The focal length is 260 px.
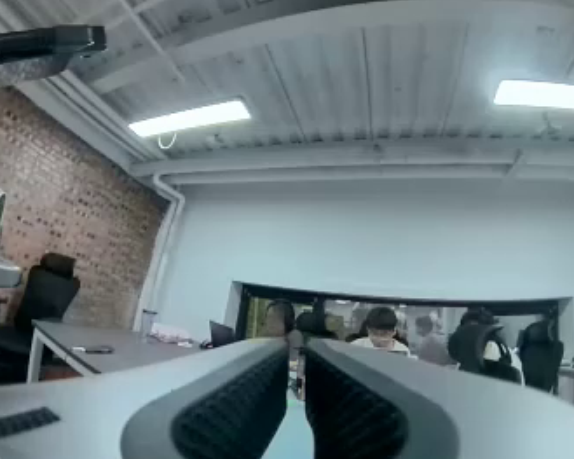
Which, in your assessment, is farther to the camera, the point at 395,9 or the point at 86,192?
the point at 86,192

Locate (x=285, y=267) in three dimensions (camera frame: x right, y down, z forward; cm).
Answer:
(-1.8, 39.1, 266.3)

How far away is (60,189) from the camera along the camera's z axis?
79.76 inches

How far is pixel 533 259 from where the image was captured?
1930 millimetres

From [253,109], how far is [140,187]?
5.682ft

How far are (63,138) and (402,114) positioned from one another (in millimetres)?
3206

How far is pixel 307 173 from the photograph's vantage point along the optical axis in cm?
238.7

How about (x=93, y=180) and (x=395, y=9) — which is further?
(x=93, y=180)

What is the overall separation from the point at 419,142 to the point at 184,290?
289.1 centimetres

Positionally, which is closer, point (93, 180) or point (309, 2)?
point (309, 2)

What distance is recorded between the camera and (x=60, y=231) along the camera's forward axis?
205.8 cm

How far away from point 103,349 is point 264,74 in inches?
84.26

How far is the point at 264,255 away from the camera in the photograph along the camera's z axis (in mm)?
2768

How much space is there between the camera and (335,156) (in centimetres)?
211.9

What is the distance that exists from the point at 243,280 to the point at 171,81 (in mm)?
2061

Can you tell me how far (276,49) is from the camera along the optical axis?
5.528 feet

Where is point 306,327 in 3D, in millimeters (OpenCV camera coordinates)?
(155, 806, 2115)

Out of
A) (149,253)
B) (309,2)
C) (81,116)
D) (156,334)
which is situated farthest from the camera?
(149,253)

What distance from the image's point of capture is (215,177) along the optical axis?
2.712 meters

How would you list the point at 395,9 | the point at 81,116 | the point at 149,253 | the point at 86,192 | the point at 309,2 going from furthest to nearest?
the point at 149,253 > the point at 86,192 > the point at 81,116 > the point at 309,2 > the point at 395,9

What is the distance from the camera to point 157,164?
2.687 meters

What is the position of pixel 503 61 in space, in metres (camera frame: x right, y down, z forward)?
(1.586, -1.184, 1.345)

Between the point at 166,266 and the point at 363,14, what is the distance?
3.148 meters
